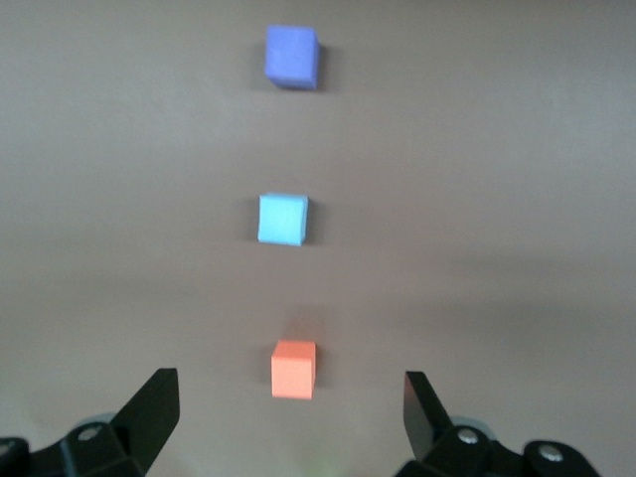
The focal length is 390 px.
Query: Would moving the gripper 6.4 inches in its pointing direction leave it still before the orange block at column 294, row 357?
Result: Yes.
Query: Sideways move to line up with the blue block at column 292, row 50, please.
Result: Roughly 0.8 inches to the left.
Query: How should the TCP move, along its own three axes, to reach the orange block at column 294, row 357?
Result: Go 1.0 inches to the left, 6.6 inches down and 16.0 inches forward.
